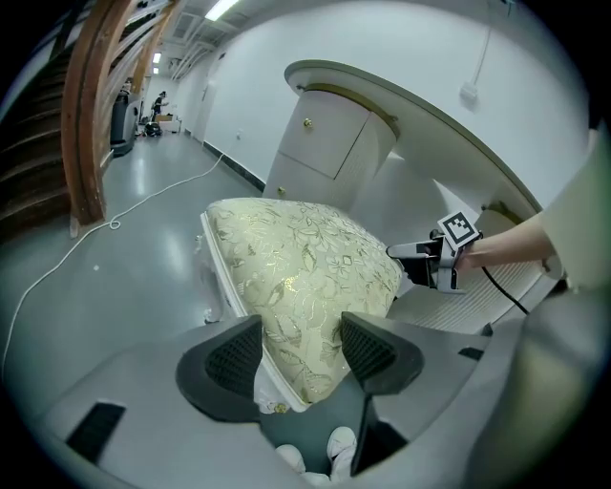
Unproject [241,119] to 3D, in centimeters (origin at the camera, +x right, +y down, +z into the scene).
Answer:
(-81.5, -151.8, 137.2)

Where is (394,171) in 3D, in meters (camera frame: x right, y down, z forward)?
(0.334, -0.271, 0.469)

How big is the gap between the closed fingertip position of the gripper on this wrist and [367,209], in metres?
0.555

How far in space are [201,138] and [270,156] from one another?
1.945 m

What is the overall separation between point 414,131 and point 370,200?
308mm

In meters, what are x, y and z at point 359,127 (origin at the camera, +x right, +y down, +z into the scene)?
(0.150, -0.330, 0.336)

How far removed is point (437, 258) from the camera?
23.4cm

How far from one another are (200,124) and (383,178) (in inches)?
131.28

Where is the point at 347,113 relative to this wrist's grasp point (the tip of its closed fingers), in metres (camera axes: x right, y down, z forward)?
(0.104, -0.418, 0.208)

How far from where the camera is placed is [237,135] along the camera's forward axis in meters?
1.456

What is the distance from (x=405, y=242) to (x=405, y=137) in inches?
15.37

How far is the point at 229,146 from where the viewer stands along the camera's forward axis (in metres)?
1.566

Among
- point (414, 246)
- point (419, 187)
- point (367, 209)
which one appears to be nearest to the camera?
point (414, 246)

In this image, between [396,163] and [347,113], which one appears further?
[396,163]

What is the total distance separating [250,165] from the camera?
1436 millimetres

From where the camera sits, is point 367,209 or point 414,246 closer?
point 414,246

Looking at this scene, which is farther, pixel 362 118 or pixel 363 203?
pixel 363 203

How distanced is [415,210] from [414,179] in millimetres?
114

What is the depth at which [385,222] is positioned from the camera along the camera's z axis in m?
0.523

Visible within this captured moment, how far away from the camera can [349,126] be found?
0.339 m

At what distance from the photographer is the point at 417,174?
0.409 m

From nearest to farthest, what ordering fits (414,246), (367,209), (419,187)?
(414,246), (419,187), (367,209)

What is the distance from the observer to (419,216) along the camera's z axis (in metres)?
0.427

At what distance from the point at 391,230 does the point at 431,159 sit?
29.7cm

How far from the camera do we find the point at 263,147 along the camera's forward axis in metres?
1.304
